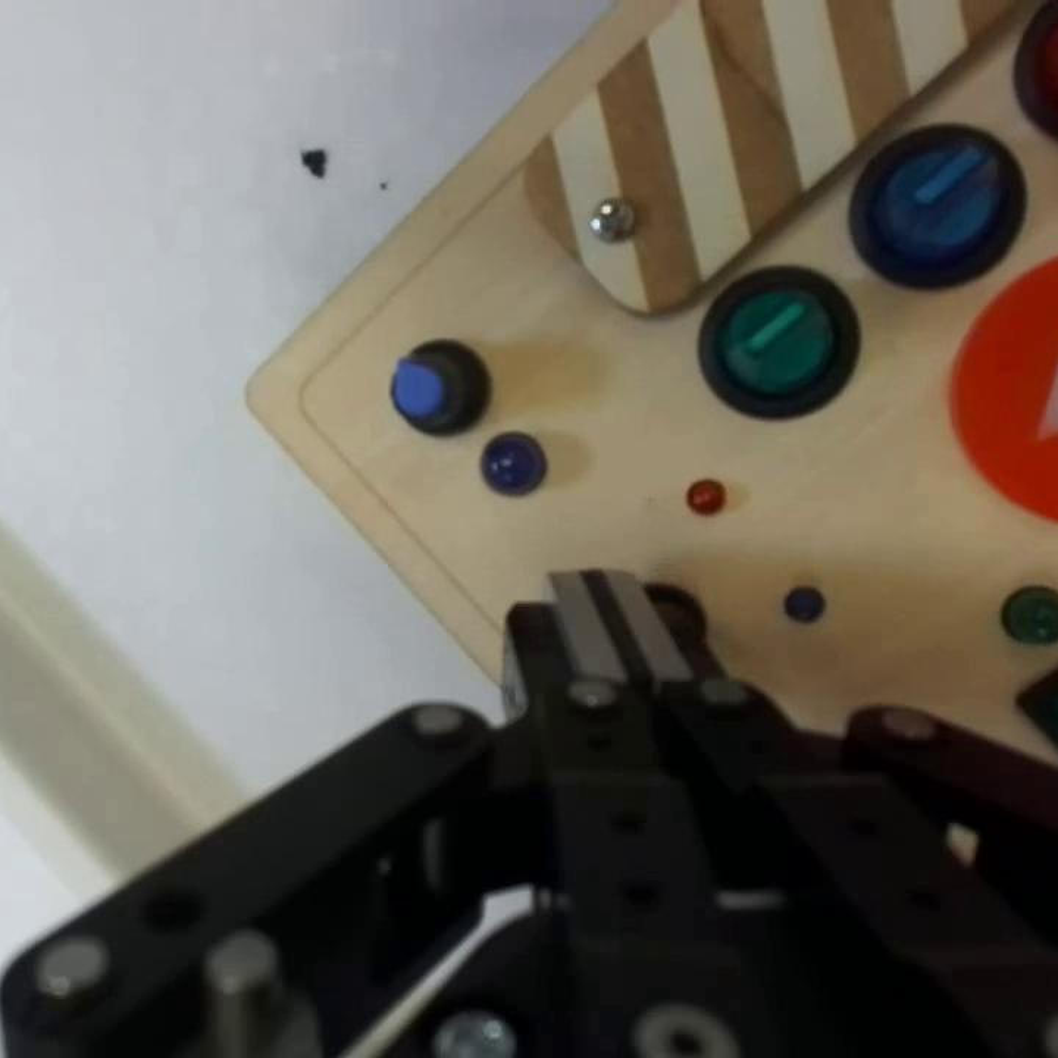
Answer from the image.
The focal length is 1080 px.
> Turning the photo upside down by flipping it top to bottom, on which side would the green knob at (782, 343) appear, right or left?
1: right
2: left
1
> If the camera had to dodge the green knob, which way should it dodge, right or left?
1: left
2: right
1
